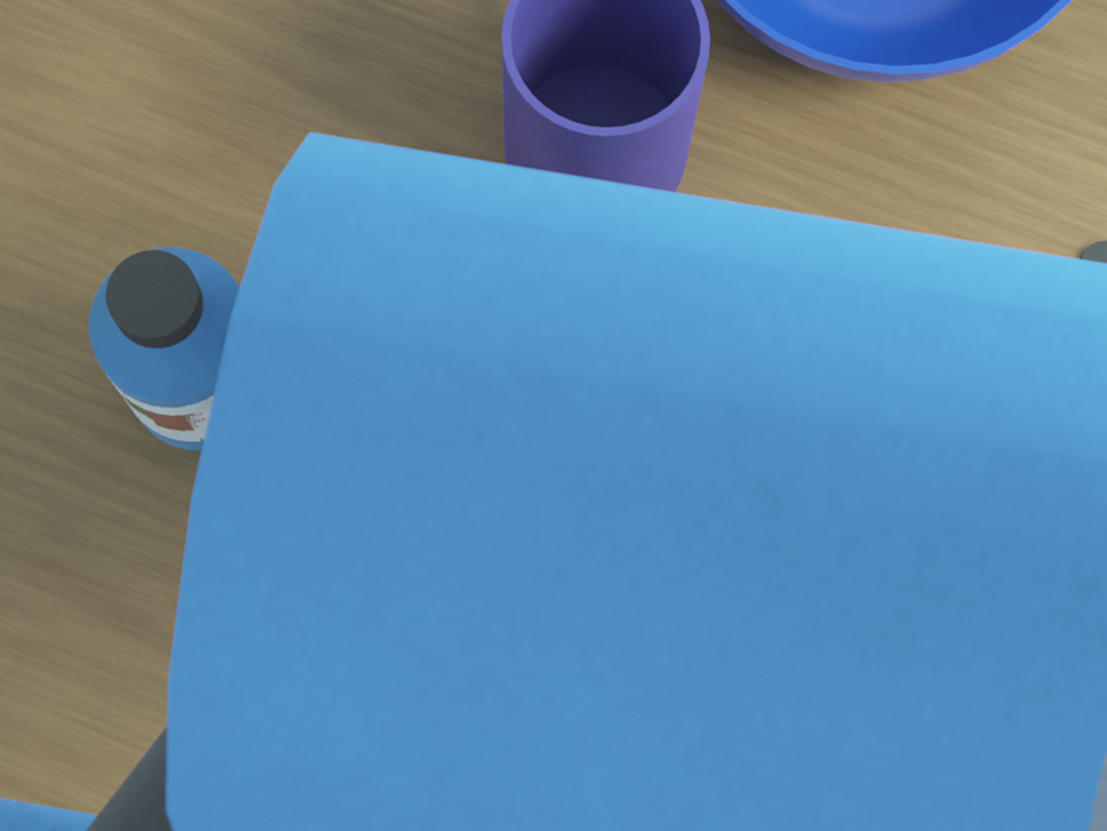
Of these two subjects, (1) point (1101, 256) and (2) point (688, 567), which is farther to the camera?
(1) point (1101, 256)

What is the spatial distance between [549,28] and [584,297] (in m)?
0.554

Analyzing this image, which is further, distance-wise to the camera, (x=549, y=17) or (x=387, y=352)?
(x=549, y=17)

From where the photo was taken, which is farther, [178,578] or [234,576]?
[178,578]

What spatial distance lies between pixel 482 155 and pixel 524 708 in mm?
608

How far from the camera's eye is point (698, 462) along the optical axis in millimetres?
245

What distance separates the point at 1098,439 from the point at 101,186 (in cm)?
63.7

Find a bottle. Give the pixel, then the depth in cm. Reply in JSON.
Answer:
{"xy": [165, 338], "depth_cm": 70.7}

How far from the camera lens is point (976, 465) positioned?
245 mm

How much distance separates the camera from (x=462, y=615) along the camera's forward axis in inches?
9.60

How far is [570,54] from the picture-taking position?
828 millimetres

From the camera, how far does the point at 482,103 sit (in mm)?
843

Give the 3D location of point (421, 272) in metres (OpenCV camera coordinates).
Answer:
(-0.016, -0.017, 0.255)

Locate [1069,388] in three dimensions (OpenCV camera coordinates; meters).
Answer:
(0.060, -0.003, 0.252)

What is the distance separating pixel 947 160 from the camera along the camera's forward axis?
2.756 feet

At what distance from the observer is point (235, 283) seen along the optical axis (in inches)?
29.26

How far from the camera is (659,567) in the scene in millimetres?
242

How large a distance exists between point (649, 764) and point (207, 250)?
0.607 m
